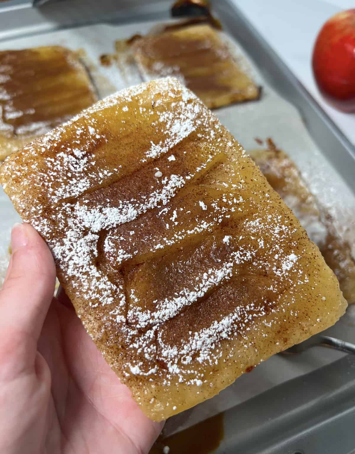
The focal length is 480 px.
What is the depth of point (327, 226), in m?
0.335
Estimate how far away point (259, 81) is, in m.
0.392
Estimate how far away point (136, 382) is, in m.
0.217
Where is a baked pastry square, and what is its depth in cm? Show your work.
Location: (195, 64)
Endpoints: (136, 39), (259, 92)
Size in the image = √((259 - 136)² + (92 - 39)²) = 134 px
Actual size ≈ 10.8 cm
Depth = focal length · actual size / size in the image = 480 · 10.8 / 134 = 38.7 cm
